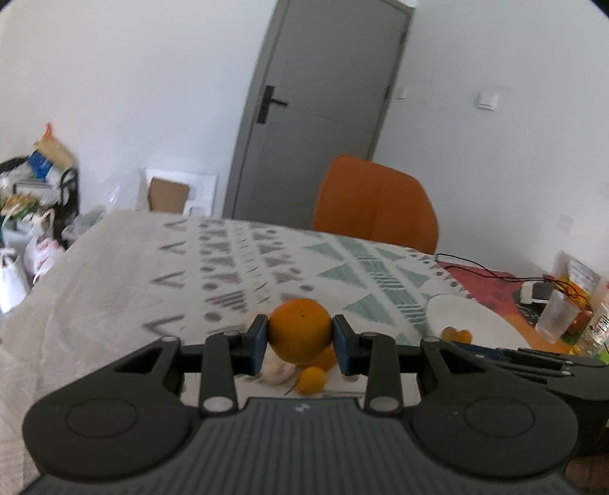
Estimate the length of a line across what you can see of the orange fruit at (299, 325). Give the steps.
Actual span: about 3.3 cm
Edges: (299, 299), (299, 364)
Apparent span = 364 - 299 = 65 px
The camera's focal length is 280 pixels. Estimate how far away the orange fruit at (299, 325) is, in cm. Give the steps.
Depth = focal length * actual span / apparent span = 280 * 3.3 / 65 = 14.2 cm
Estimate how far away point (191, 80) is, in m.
1.305
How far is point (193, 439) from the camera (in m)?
0.046
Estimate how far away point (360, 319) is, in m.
0.354
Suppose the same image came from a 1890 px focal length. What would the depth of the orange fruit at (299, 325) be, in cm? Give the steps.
Depth = focal length * actual span / apparent span = 1890 * 3.3 / 65 = 96.0 cm
